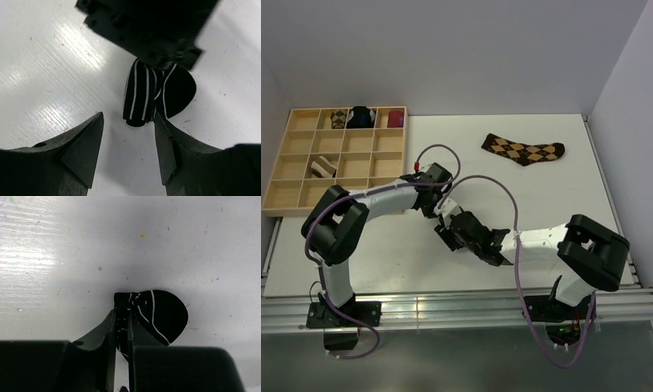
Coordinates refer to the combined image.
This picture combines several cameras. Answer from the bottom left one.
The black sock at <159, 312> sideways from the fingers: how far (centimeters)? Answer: right by 3.6
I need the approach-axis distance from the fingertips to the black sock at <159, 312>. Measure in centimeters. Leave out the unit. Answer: 0.9
